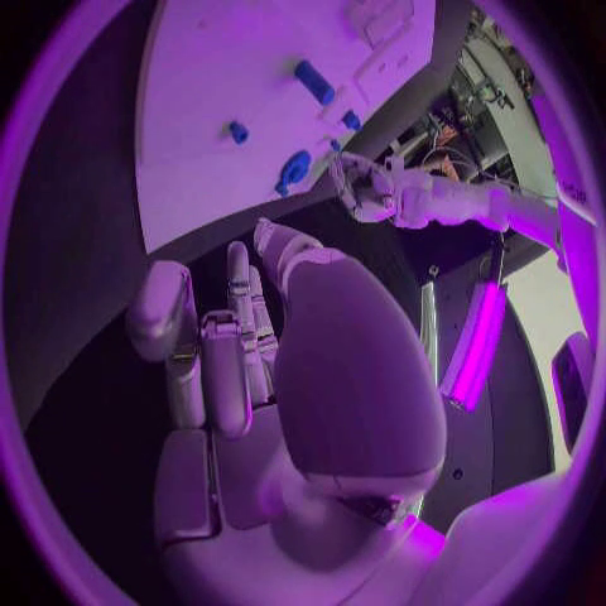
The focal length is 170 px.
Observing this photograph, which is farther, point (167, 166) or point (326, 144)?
point (326, 144)

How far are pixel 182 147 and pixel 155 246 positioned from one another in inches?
4.40

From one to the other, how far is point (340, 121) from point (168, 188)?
10.45 inches

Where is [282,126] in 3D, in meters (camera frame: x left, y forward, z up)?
(0.020, 0.163, 0.170)

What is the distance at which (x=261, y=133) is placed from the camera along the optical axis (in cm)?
15.3

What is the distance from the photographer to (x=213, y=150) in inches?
5.06

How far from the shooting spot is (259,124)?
13.9 centimetres

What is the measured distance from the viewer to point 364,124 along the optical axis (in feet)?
0.901

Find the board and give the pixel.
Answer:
[253, 76]

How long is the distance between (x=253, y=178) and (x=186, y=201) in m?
0.102

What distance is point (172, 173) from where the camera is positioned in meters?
0.111

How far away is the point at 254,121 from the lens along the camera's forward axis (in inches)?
5.21

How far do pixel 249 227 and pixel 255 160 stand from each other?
196mm

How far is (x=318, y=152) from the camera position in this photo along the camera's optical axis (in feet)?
0.898

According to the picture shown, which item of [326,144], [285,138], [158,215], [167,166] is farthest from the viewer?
[326,144]

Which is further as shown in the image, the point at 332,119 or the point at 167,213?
the point at 332,119

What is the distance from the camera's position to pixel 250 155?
17.3 centimetres

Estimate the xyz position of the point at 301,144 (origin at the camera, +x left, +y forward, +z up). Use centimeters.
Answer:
(-0.4, 22.0, 19.6)
